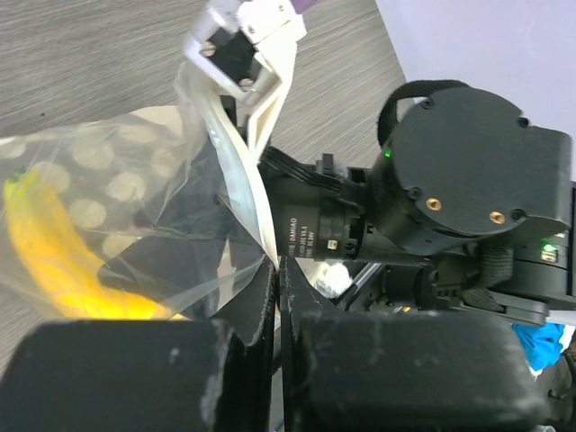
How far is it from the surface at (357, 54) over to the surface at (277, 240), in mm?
473 mm.

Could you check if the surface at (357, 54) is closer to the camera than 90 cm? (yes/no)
Yes.

